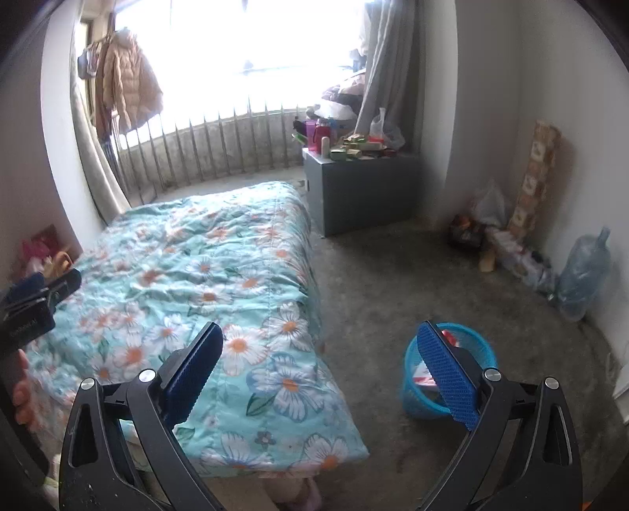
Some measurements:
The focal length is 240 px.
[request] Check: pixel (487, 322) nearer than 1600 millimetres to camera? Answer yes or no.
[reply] yes
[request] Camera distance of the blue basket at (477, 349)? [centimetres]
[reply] 52.6
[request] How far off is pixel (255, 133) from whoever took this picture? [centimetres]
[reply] 208.0
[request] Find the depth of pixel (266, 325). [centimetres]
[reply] 27.5
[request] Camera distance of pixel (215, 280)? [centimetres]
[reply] 34.2
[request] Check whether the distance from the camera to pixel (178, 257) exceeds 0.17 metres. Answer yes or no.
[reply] yes
